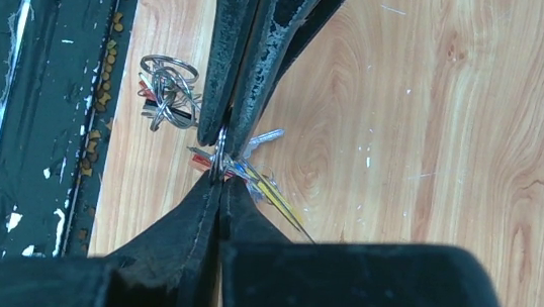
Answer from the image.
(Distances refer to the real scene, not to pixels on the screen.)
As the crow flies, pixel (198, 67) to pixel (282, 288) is 329 mm.
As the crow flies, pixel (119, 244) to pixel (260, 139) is 139 mm.
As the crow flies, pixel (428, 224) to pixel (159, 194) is 226 mm.
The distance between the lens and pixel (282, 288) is 33 mm.
